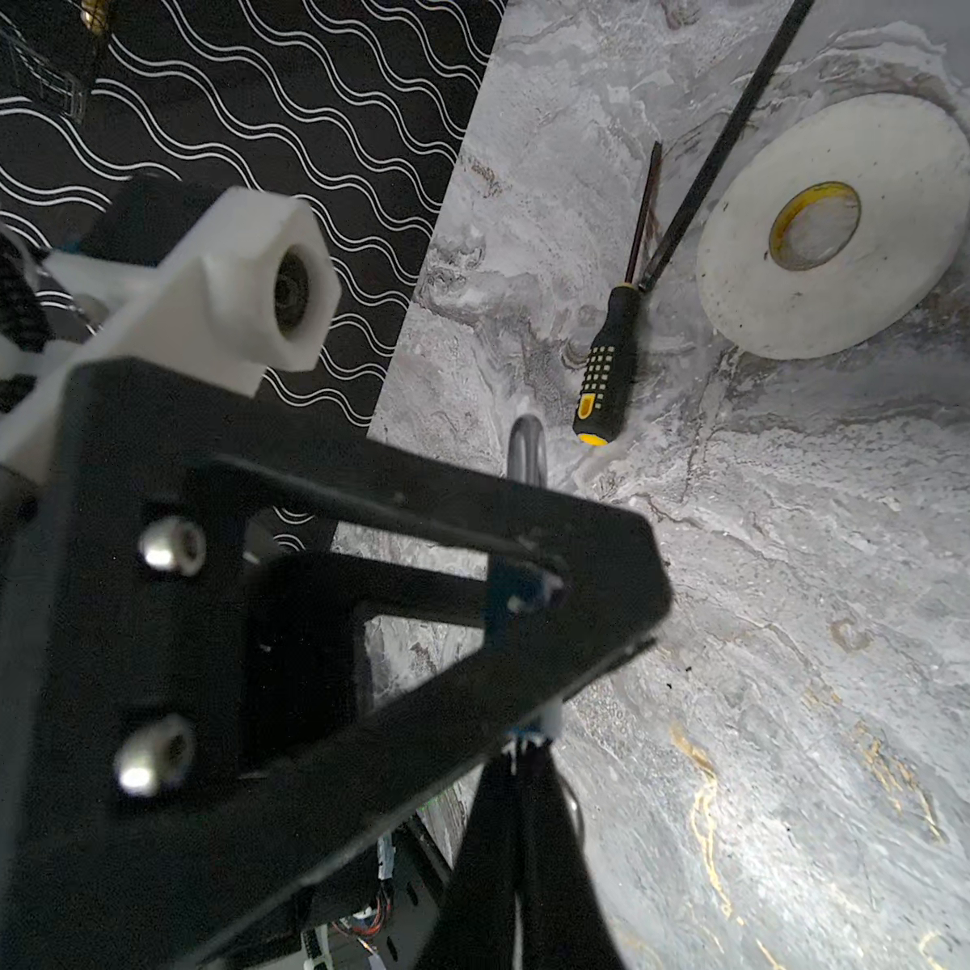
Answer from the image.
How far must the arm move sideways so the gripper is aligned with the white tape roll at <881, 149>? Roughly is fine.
Right 17 centimetres
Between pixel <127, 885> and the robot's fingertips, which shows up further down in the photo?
Pixel <127, 885>
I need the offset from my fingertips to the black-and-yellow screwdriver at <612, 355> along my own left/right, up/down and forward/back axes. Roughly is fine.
Right 6 centimetres / up 0 centimetres / forward 25 centimetres
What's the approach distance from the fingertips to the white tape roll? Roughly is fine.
22 centimetres
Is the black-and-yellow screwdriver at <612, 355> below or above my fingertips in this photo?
Above
